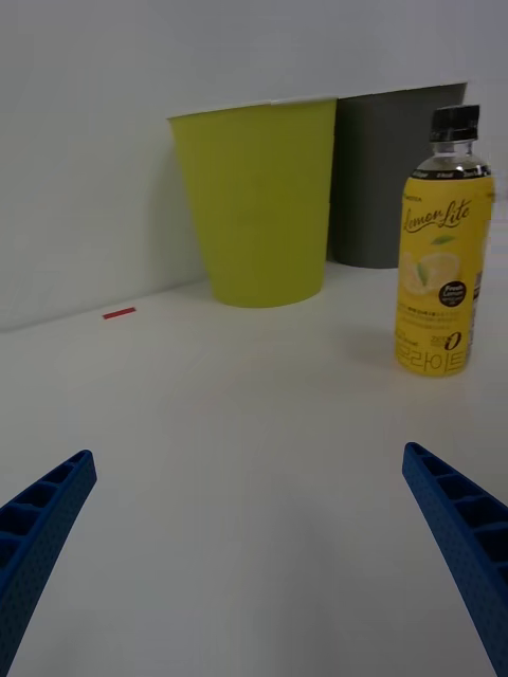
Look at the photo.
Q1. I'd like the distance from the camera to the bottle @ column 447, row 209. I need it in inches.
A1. 11.6 in.

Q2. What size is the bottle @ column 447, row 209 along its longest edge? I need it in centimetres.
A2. 20.5 cm.

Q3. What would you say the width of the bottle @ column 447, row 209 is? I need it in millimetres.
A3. 60 mm.

